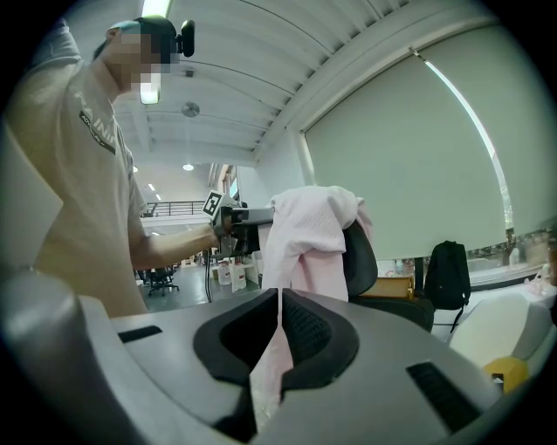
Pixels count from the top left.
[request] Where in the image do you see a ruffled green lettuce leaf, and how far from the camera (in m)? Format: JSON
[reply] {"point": null, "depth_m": null}
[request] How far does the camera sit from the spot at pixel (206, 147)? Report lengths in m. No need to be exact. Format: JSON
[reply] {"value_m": 1.92}
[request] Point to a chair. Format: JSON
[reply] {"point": [365, 256]}
